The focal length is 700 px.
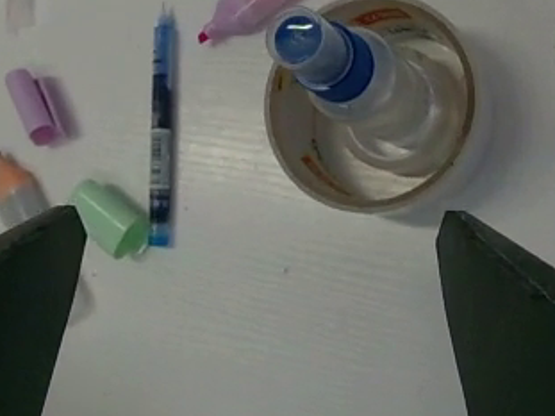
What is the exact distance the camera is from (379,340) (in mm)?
303

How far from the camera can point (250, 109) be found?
1.087 feet

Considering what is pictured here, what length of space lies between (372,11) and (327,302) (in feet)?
0.415

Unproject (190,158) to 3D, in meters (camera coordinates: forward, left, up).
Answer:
(0.343, 0.043, 0.025)

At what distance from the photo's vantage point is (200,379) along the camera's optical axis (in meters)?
0.338

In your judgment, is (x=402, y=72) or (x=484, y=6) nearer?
(x=402, y=72)

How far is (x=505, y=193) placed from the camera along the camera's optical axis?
283 millimetres

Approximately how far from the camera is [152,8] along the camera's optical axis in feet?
1.169

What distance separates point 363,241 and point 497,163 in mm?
66

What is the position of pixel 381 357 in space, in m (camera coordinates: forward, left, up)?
(0.302, -0.044, -0.063)

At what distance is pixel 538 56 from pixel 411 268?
10.2 cm

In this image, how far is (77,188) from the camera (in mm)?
354

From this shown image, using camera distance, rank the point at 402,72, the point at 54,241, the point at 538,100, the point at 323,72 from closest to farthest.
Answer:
1. the point at 54,241
2. the point at 323,72
3. the point at 402,72
4. the point at 538,100

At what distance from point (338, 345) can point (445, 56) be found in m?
0.132

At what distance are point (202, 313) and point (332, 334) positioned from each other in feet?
0.215

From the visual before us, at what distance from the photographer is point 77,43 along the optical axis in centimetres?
37.5

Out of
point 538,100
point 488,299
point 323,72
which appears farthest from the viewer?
point 538,100

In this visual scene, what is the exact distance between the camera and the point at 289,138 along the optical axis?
28.9cm

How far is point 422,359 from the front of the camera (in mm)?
295

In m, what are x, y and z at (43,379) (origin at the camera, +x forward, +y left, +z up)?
(0.132, 0.043, -0.031)

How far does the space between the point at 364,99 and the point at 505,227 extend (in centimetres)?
9.9

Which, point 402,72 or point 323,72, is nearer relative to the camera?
point 323,72

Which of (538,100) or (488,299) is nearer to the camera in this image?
(488,299)
